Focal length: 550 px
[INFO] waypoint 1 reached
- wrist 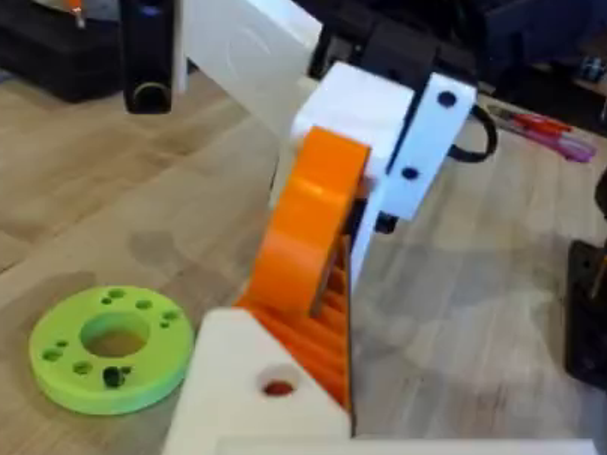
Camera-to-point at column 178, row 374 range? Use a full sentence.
In this image, the depth of the point at column 178, row 374 is roughly 12.8 inches.
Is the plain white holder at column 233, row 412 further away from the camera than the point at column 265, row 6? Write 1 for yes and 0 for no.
0
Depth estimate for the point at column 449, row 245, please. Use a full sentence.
The estimated depth of the point at column 449, row 245 from the camera is 20.2 inches.
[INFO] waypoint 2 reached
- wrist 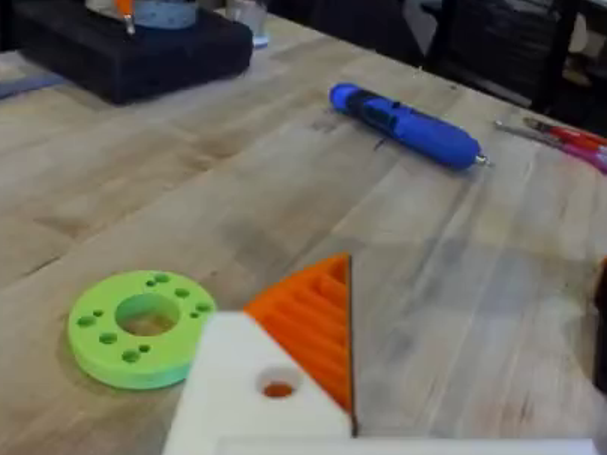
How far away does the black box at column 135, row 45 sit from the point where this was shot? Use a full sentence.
The black box at column 135, row 45 lies at roughly 23.8 inches from the camera.
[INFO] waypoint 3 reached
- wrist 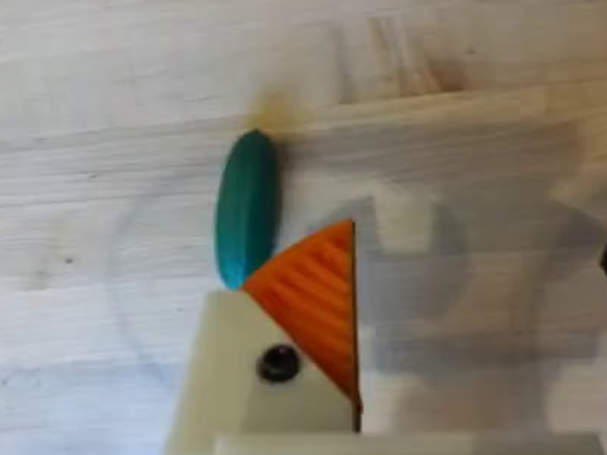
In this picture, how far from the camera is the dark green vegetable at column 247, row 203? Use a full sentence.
The camera is separated from the dark green vegetable at column 247, row 203 by 11.9 inches.
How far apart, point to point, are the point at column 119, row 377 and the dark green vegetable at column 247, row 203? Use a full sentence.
Measured in 3D, the distance from the point at column 119, row 377 to the dark green vegetable at column 247, row 203 is 5.6 inches.
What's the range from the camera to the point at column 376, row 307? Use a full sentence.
The camera depth at the point at column 376, row 307 is 12.7 inches.
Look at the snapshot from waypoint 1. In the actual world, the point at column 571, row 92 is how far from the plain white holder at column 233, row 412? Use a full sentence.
The vector from the point at column 571, row 92 to the plain white holder at column 233, row 412 has a length of 83.9 inches.
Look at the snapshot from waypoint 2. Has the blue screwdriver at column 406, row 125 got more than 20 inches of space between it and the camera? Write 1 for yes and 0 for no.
1
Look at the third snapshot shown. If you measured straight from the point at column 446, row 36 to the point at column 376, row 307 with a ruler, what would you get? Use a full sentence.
The direct distance between the point at column 446, row 36 and the point at column 376, row 307 works out to 6.6 inches.
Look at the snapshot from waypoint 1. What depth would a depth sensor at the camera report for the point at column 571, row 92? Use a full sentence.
Measured from the camera, the point at column 571, row 92 is 75.0 inches away.
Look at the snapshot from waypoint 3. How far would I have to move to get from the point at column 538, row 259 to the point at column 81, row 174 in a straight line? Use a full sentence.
The distance from the point at column 538, row 259 to the point at column 81, row 174 is 11.2 inches.
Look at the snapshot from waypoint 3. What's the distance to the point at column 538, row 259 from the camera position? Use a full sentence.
The depth of the point at column 538, row 259 is 12.2 inches.
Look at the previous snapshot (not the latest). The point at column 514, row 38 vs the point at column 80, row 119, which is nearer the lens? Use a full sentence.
Of the two, the point at column 514, row 38 and the point at column 80, row 119, the one nearest the camera is the point at column 80, row 119.
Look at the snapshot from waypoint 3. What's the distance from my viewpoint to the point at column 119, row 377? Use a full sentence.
The z-distance from the camera to the point at column 119, row 377 is 13.6 inches.
